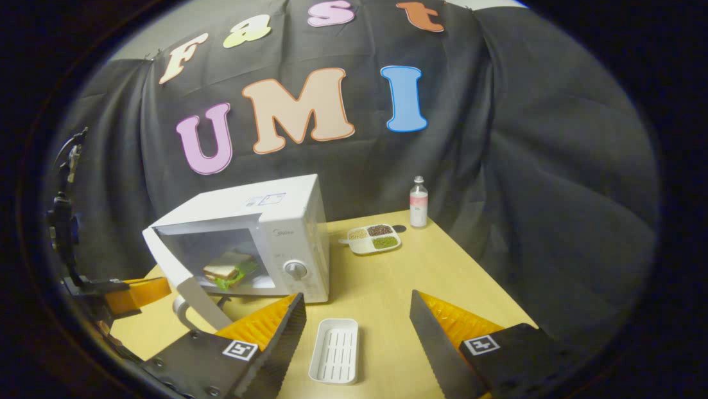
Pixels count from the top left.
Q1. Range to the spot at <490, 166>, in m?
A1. Looks like 0.740m.

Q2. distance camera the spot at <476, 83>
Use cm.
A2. The camera is 60.5cm from the spot at <476, 83>.

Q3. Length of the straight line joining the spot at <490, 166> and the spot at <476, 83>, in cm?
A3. My estimate is 41.7cm.

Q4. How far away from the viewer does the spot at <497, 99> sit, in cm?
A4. 60.3cm.

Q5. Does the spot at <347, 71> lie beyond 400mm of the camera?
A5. Yes

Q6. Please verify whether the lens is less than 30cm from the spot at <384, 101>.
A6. No

